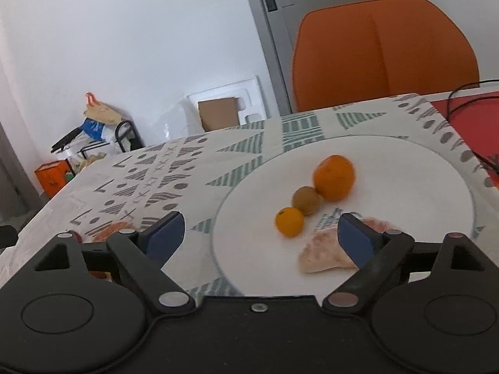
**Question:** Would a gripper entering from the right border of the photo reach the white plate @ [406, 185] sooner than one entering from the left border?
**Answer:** Yes

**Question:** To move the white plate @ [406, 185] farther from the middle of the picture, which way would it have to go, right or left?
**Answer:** Right

